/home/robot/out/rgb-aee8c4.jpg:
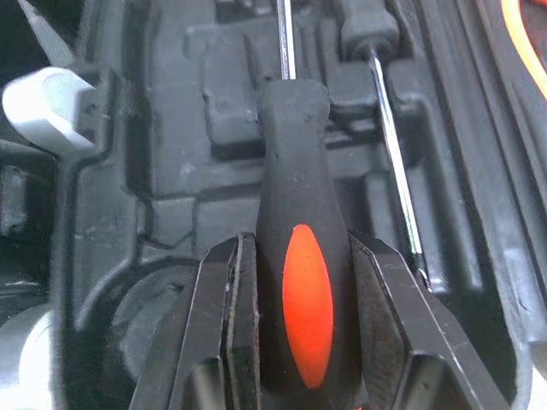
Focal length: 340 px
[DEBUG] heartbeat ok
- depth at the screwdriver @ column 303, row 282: 7 cm
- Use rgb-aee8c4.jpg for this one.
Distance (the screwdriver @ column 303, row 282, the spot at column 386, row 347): 2 cm
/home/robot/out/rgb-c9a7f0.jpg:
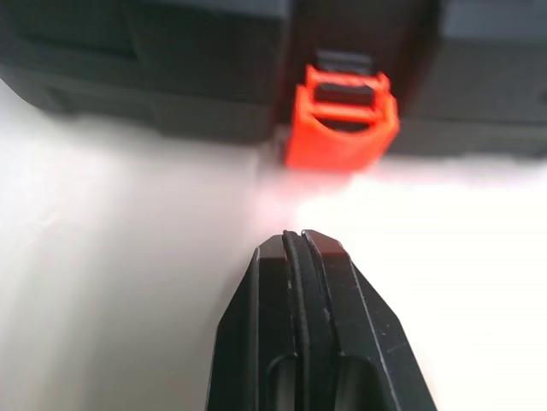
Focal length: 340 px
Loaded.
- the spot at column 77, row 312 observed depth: 9 cm
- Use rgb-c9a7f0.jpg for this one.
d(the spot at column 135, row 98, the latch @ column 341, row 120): 6 cm
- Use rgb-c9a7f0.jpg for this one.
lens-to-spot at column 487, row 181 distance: 12 cm
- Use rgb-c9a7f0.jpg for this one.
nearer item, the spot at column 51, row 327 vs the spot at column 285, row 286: The spot at column 285, row 286
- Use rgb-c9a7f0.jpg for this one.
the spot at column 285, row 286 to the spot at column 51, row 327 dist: 7 cm
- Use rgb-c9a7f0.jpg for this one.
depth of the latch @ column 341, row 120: 9 cm
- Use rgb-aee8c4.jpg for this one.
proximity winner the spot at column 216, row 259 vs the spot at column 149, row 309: The spot at column 216, row 259
